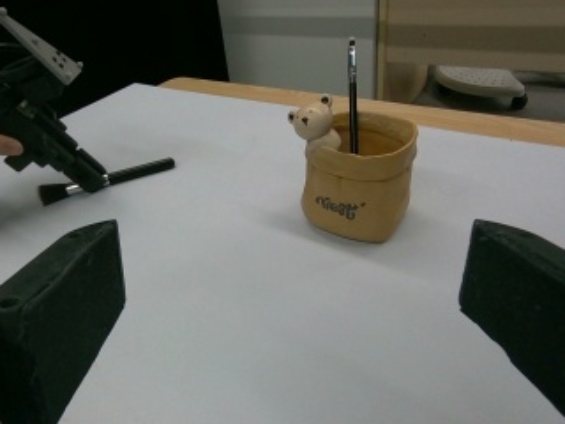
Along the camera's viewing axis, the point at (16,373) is 58 mm out.
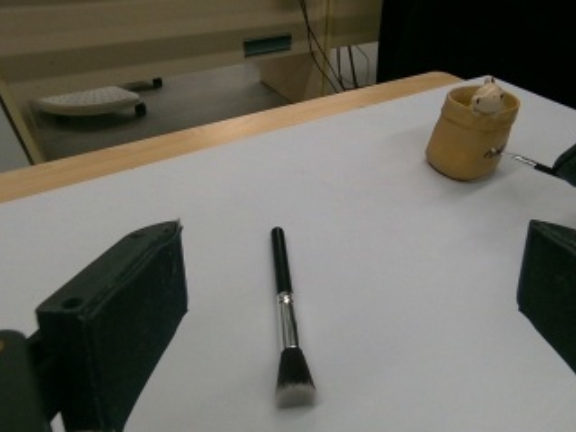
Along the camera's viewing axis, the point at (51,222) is 355 mm out.
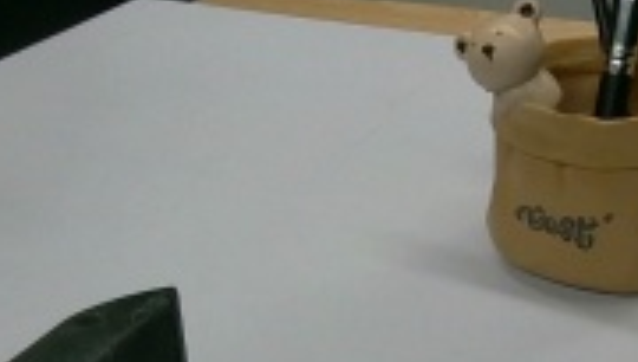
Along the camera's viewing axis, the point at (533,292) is 290 mm out.
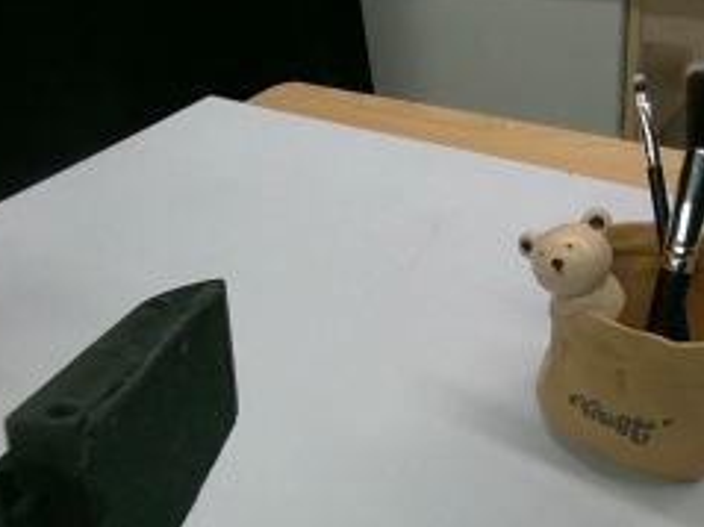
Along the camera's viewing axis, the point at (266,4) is 1477 mm out.
